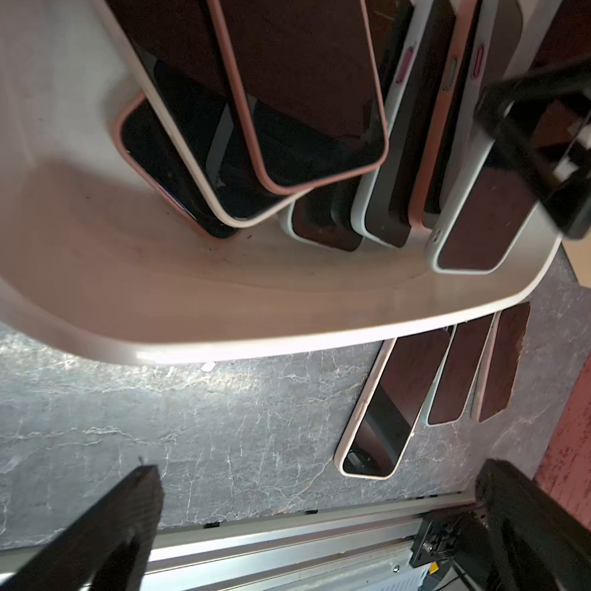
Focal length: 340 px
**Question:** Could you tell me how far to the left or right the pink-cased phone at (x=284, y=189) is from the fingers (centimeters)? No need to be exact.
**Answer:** left: 2

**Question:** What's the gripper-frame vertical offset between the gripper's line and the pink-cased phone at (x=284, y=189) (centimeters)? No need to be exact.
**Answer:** up: 5

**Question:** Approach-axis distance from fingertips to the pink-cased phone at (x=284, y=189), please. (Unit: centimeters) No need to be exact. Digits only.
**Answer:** 10

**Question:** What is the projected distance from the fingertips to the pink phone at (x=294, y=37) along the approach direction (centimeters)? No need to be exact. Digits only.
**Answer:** 12

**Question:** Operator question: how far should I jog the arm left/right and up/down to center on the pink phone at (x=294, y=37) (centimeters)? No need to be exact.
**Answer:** left: 1 / up: 11

